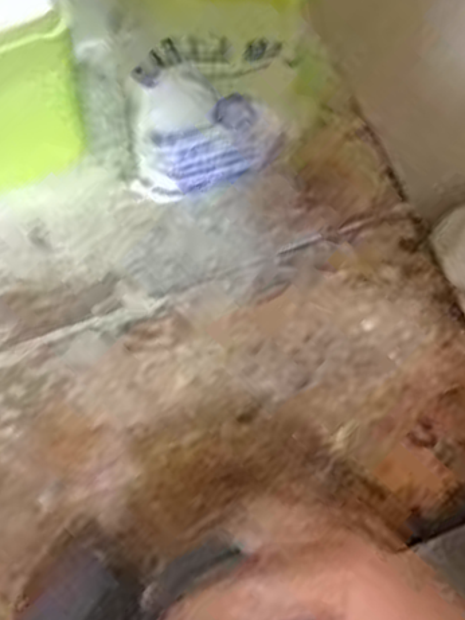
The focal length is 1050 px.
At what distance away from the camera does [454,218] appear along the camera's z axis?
1119 mm

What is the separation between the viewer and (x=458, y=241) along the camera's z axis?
1.131 m

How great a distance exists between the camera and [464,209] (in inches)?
43.91

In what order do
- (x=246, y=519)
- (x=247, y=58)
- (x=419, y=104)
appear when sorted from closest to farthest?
(x=246, y=519) < (x=247, y=58) < (x=419, y=104)

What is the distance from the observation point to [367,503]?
60.2 centimetres

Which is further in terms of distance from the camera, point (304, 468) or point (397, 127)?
point (397, 127)

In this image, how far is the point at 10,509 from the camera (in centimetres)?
59.7

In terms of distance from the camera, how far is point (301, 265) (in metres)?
0.660

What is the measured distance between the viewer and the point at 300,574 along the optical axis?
444 mm

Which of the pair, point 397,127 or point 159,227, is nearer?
point 159,227

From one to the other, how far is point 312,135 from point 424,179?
0.431m

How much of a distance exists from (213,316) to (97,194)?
11.1 centimetres

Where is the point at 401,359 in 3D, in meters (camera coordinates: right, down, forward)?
(0.103, 0.030, 0.635)

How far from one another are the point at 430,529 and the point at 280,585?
0.181m

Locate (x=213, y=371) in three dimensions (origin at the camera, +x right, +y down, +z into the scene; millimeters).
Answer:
(-12, 37, 627)

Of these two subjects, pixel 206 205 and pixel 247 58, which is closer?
pixel 247 58

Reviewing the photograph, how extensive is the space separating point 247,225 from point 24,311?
0.150 meters

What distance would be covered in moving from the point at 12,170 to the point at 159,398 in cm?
17.6

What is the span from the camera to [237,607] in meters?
0.439

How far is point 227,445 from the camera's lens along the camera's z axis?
2.008 ft

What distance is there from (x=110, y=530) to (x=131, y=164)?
0.768ft

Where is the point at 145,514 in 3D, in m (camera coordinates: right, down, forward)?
(-0.049, 0.115, 0.595)

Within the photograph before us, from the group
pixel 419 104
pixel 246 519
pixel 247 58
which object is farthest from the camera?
pixel 419 104
